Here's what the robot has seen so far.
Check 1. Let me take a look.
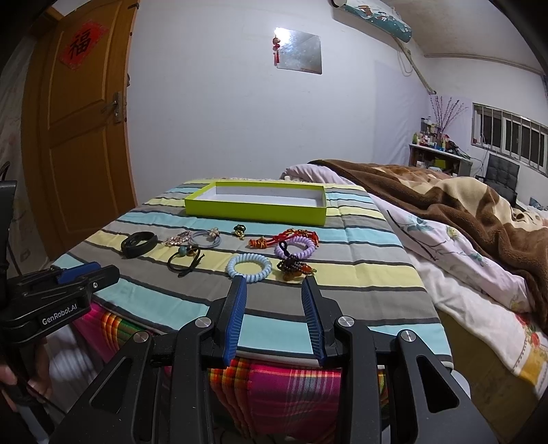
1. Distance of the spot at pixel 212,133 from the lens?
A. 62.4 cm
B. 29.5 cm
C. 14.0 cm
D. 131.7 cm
D. 131.7 cm
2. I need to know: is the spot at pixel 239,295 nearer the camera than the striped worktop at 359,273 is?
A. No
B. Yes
B. Yes
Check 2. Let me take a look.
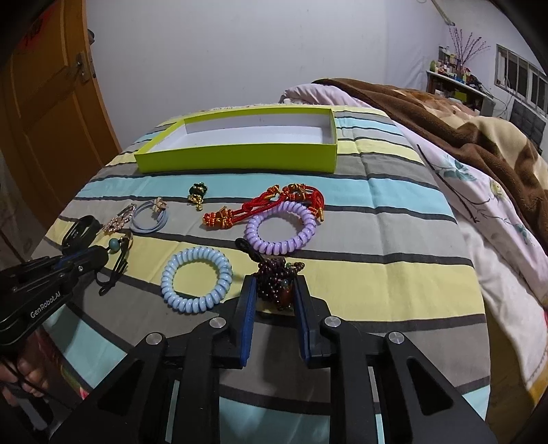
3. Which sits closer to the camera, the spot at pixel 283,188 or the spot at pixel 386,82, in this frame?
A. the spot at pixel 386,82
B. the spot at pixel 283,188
B. the spot at pixel 283,188
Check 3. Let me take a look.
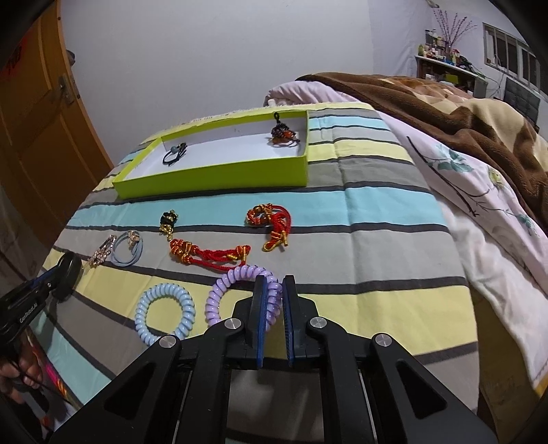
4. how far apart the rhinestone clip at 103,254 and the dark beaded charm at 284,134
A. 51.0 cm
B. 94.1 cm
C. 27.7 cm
C. 27.7 cm
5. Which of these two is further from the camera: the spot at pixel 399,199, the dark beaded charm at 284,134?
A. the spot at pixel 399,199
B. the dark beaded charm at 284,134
B. the dark beaded charm at 284,134
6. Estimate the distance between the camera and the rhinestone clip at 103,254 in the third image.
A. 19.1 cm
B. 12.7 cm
A. 19.1 cm
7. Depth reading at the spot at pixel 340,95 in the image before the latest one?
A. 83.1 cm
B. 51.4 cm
B. 51.4 cm
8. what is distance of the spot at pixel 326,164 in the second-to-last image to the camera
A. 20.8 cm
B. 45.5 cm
A. 20.8 cm
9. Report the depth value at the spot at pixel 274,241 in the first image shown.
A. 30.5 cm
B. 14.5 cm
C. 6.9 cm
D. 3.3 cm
A. 30.5 cm
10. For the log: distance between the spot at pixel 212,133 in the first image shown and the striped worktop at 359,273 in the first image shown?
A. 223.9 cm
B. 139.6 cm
B. 139.6 cm
